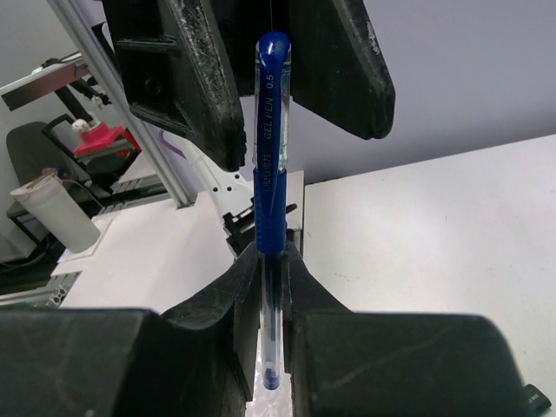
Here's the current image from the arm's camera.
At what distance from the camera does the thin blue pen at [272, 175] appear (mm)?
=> about 104 millimeters
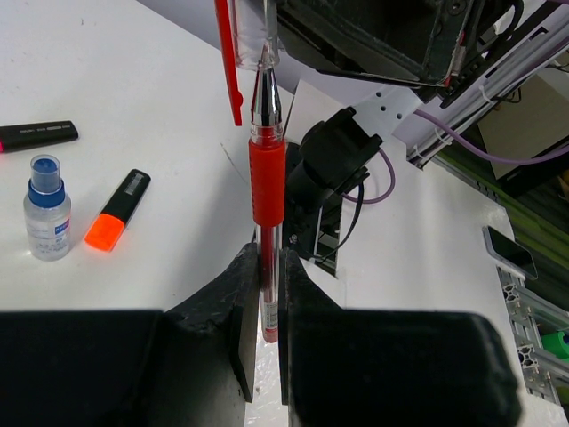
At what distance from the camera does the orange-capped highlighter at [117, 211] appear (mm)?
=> about 361 millimeters
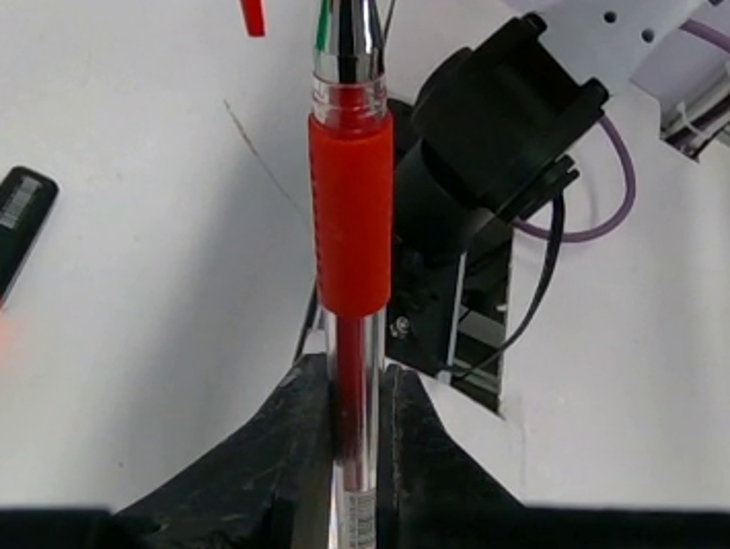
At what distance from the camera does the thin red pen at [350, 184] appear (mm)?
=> about 99 millimeters
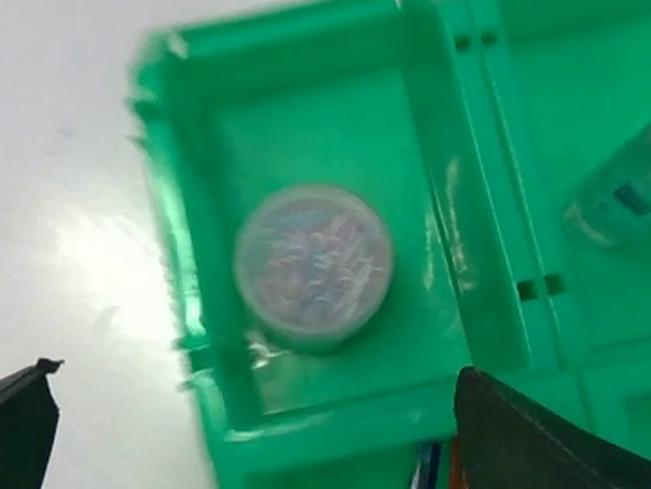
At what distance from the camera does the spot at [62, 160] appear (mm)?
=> about 322 millimeters
